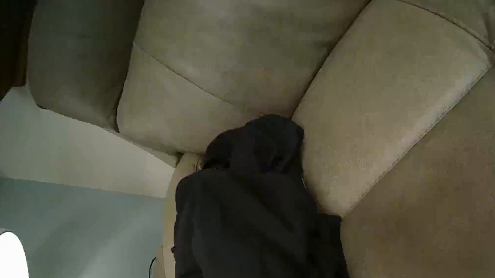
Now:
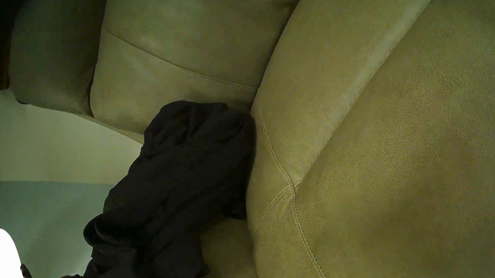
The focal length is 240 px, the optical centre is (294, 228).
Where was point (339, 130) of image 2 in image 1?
[380, 186]
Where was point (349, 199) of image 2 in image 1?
[390, 256]
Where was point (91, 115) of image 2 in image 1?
[116, 130]
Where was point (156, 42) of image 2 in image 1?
[193, 68]
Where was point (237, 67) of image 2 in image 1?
[271, 101]
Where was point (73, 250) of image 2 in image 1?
[81, 258]
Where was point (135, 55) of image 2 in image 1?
[170, 78]
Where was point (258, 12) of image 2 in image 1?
[298, 50]
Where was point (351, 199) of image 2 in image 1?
[392, 256]
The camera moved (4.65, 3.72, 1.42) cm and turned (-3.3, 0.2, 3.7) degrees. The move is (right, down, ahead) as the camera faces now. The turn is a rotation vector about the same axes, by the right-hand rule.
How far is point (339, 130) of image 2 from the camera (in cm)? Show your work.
In image 1: (380, 186)
Lens distortion: small
Without the rotation = (380, 186) rotated by (3.3, -0.2, -3.7) degrees = (377, 166)
Shift in x = 377 - 339 = 38 px
Pixels from centre = 377 - 294 = 83 px
Depth = (focal length · move right - pixels from centre · move ahead) / shift = (240 · 4.65 - 83 · 1.42) / 38 = (1116 - 117.86) / 38 = 998.14 / 38 = 26.3 cm
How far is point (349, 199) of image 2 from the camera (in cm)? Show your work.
In image 1: (390, 256)
Lens distortion: small
Without the rotation = (390, 256) rotated by (3.3, -0.2, -3.7) degrees = (390, 236)
Shift in x = 390 - 349 = 41 px
Pixels from centre = 390 - 294 = 96 px
Depth = (focal length · move right - pixels from centre · move ahead) / shift = (240 · 4.65 - 96 · 1.42) / 41 = (1116 - 136.32) / 41 = 979.68 / 41 = 23.9 cm
